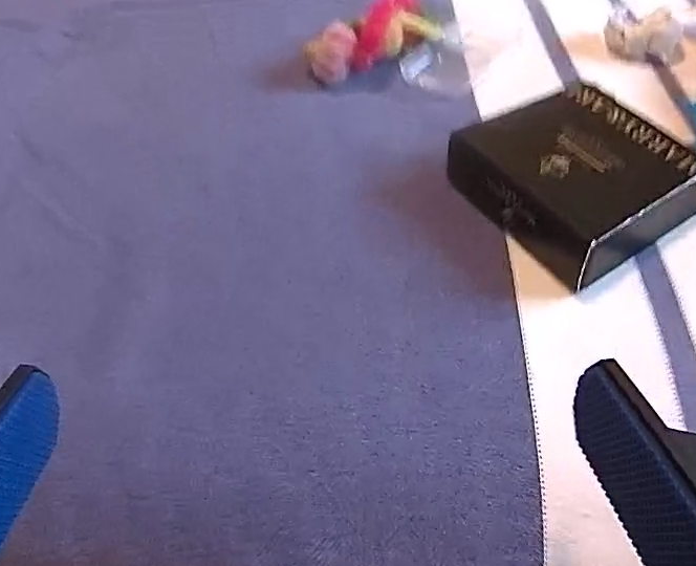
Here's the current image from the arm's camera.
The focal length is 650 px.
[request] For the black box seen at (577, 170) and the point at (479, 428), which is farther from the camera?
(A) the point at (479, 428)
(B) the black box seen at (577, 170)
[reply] (B)
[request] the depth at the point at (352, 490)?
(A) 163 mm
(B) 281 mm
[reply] (A)
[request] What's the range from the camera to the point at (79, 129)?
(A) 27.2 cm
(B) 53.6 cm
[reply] (A)
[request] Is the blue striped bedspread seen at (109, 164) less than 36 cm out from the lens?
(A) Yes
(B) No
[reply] (A)
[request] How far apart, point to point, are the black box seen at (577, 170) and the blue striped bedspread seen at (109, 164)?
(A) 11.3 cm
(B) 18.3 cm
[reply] (B)
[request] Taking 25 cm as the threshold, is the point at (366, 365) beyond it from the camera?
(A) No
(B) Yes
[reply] (A)
